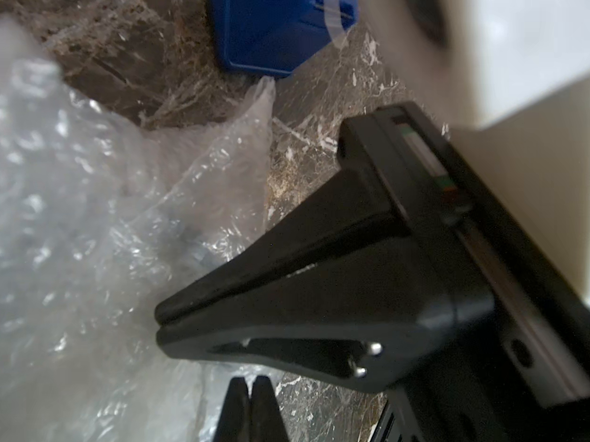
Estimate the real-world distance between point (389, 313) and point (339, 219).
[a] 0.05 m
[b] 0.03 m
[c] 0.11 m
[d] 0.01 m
b
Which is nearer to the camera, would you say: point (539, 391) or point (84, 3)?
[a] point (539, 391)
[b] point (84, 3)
a
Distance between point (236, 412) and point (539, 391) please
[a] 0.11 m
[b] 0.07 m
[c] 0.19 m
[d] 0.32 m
b
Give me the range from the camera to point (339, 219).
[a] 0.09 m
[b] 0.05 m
a
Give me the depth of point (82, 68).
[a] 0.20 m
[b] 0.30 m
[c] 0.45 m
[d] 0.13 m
d
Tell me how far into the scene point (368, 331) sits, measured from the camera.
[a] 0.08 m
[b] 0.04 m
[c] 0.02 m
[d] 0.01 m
a
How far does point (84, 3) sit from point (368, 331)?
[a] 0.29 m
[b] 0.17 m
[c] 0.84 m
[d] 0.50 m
b
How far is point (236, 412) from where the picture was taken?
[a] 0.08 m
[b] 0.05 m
a
